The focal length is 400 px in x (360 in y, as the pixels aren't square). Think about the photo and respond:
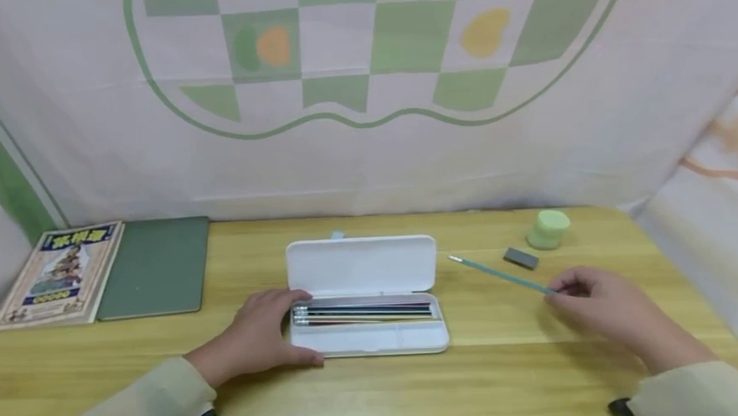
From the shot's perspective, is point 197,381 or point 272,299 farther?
point 272,299

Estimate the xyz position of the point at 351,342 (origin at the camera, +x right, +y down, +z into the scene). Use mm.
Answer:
(-22, 194, 510)

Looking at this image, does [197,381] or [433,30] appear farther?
[433,30]

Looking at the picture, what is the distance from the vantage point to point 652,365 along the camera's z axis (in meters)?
0.43

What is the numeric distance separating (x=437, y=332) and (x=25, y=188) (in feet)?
2.17

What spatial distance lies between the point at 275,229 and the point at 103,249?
11.07 inches

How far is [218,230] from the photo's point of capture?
66.2 cm

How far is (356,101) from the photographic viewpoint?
53.5cm

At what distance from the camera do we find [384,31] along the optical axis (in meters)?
0.47

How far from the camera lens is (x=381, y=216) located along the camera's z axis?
2.377 ft

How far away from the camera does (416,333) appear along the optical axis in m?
0.53

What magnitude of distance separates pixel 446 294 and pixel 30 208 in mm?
669

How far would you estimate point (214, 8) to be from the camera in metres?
0.42

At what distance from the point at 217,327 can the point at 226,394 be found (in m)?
0.11

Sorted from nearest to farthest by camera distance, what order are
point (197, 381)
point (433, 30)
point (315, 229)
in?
point (197, 381), point (433, 30), point (315, 229)

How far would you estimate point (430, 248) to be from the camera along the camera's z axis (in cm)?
56.1

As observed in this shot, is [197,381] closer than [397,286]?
Yes

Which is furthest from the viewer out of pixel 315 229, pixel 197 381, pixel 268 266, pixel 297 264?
pixel 315 229

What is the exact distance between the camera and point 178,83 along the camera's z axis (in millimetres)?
471

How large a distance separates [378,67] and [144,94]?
292 mm

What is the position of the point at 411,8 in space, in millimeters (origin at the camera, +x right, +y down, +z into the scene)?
(43, -238, 458)

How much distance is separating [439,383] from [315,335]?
163 millimetres

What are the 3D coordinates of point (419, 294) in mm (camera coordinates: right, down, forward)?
(70, 137, 575)
